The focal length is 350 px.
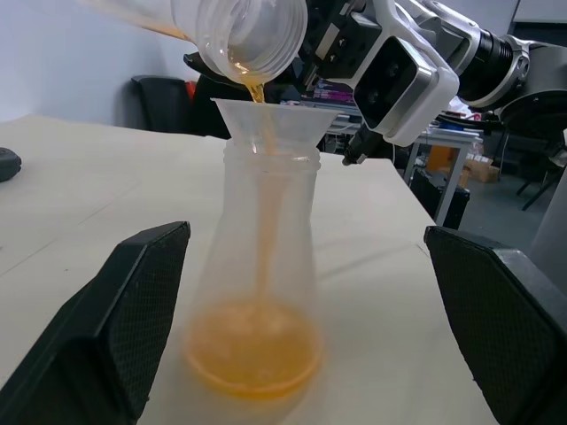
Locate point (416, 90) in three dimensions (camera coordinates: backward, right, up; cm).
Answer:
(-16.2, 6.3, 5.8)

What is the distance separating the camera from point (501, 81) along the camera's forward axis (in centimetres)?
26.8

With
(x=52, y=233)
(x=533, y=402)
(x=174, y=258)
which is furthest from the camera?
(x=52, y=233)

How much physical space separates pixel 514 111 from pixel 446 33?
0.10 meters

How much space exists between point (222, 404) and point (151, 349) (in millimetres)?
135

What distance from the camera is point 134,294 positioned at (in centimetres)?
6.4

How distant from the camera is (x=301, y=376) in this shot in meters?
0.21

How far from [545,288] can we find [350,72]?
157 millimetres

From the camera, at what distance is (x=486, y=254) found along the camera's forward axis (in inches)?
2.86

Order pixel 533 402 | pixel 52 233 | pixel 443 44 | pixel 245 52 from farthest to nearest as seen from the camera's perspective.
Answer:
pixel 52 233
pixel 443 44
pixel 245 52
pixel 533 402

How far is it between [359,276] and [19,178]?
1.475ft

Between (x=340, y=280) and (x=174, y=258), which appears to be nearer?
(x=174, y=258)

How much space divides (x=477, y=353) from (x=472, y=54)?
0.800 feet

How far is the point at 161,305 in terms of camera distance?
0.08 metres

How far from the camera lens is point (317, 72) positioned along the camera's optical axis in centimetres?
19.3

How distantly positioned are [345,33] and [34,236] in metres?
0.33

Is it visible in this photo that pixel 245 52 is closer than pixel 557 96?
Yes

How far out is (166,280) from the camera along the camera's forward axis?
0.266ft

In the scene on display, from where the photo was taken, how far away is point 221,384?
195 mm

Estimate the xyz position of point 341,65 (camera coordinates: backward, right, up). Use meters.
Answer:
(-0.190, 0.032, 0.082)

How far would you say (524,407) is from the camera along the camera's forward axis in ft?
0.21

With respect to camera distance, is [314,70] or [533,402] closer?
[533,402]

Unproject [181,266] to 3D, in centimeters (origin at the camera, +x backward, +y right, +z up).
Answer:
(-9.4, -2.7, -1.4)
